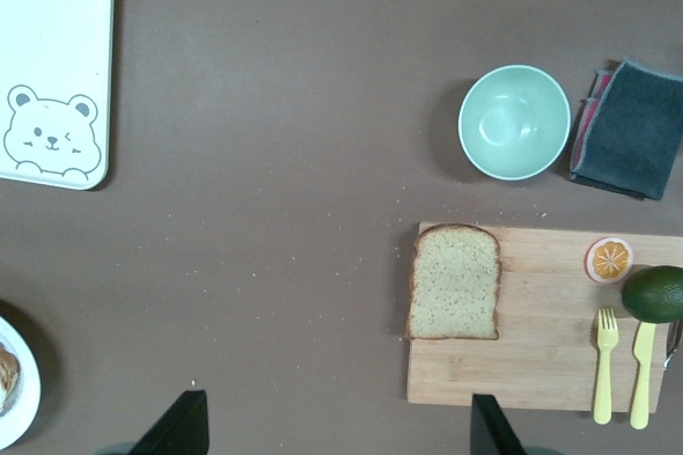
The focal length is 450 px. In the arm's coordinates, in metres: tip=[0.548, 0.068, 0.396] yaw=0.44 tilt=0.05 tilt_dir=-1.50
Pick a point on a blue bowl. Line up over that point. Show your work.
Blue bowl: at (515, 112)
Going straight down, the gripper lands at: (367, 237)
Offset right in the picture ≈ 0.171 m
Offset up in the picture ≈ 0.146 m
Picture right, in the arm's axes = (cos(yaw), sin(yaw)) = (cos(0.44), sin(0.44)) = (0.905, 0.426)
Picture up, in the arm's axes = (-sin(yaw), cos(yaw)) = (-0.426, 0.905)
Move = offset right × picture right + offset up × picture up = 0.171 × (0.905, 0.426) + 0.146 × (-0.426, 0.905) = (0.093, 0.205) m
Target = tip + move = (0.548, 0.068) + (0.093, 0.205) = (0.641, 0.273) m
Distance to move = √(0.093² + 0.205²) = 0.225 m
Lined up already (within 0.02 m)? 0.225 ≥ 0.02, so no
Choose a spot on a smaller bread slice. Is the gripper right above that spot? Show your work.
Smaller bread slice: at (456, 268)
Going straight down, the gripper lands at: (367, 237)
Offset right in the picture ≈ 0.106 m
Offset up in the picture ≈ -0.032 m
Picture right, in the arm's axes = (cos(yaw), sin(yaw)) = (cos(0.44), sin(0.44)) = (0.905, 0.426)
Picture up, in the arm's axes = (-sin(yaw), cos(yaw)) = (-0.426, 0.905)
Move = offset right × picture right + offset up × picture up = 0.106 × (0.905, 0.426) + (-0.032) × (-0.426, 0.905) = (0.110, 0.016) m
Target = tip + move = (0.548, 0.068) + (0.110, 0.016) = (0.658, 0.084) m
Distance to move = √(0.110² + 0.016²) = 0.111 m
Lined up (within 0.02 m)? 0.111 ≥ 0.02, so no
